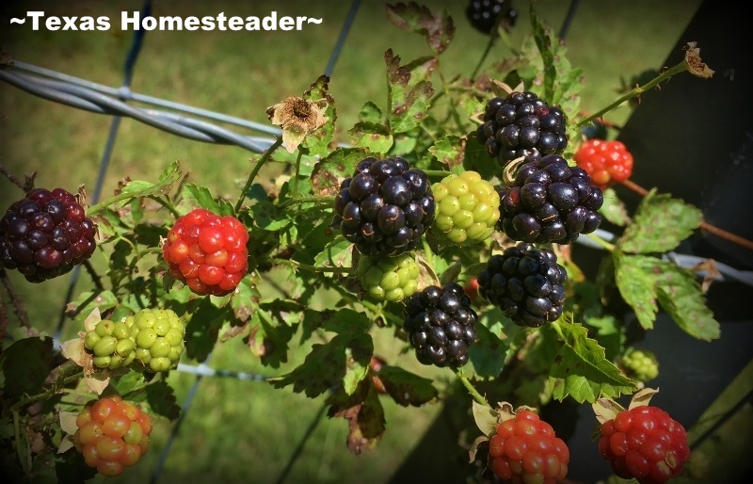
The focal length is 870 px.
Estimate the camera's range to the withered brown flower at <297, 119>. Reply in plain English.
The withered brown flower at <297, 119> sits about 17.4 centimetres away.

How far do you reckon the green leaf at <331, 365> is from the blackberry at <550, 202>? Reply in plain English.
7.6 centimetres

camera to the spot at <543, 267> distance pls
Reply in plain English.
Its depth is about 18.6 centimetres.

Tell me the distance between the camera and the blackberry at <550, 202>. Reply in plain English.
Estimated at 16.5 centimetres.

